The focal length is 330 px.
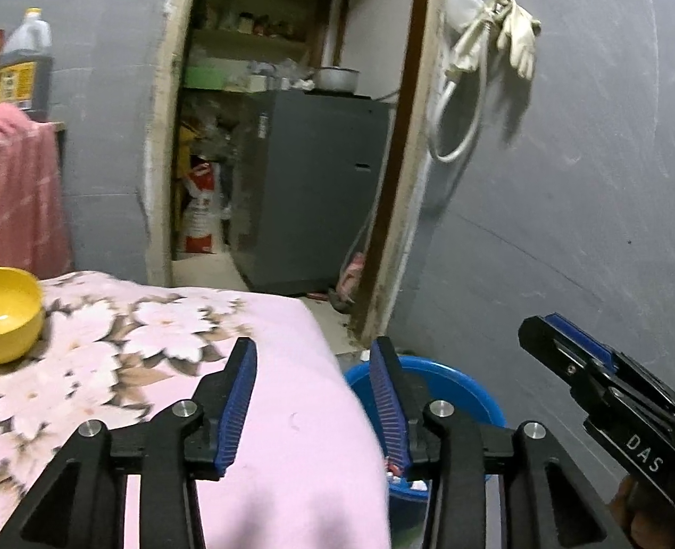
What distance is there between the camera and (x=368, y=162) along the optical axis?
4.183 feet

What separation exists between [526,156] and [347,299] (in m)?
0.914

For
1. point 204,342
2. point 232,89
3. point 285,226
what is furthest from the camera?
point 232,89

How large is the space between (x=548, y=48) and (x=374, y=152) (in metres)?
0.826

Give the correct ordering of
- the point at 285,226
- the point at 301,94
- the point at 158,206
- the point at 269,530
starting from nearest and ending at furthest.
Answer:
the point at 269,530 → the point at 158,206 → the point at 301,94 → the point at 285,226

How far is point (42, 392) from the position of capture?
213 millimetres

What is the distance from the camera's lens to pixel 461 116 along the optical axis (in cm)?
85.4

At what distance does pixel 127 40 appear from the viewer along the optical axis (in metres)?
0.452

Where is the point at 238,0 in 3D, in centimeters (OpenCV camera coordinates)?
(-55.4, -164.6, 137.8)

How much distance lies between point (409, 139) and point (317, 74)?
60.2 centimetres

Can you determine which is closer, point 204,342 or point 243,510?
point 243,510

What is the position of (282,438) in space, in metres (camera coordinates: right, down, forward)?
(-0.046, 0.146, 0.261)

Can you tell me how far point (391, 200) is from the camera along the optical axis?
3.335ft

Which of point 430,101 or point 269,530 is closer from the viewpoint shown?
point 269,530

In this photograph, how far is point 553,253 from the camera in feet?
2.161

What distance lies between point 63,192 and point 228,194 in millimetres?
1133

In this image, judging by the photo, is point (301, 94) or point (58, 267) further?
point (301, 94)

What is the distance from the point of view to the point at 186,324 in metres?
0.348

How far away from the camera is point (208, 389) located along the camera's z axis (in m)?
0.085

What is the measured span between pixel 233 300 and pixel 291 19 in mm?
1978

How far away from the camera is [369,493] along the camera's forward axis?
0.764ft

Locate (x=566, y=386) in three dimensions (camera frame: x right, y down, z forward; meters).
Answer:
(0.558, 0.272, 0.612)

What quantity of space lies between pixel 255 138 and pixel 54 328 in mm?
1075
